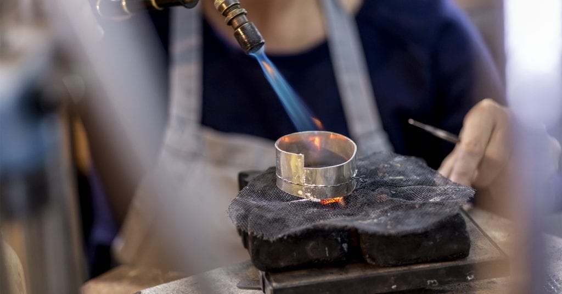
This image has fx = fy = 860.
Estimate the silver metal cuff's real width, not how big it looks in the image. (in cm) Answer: 5.7
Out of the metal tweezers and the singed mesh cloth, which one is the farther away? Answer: metal tweezers
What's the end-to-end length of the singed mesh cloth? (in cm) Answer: 17.2
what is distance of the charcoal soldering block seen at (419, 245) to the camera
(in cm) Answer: 57.4
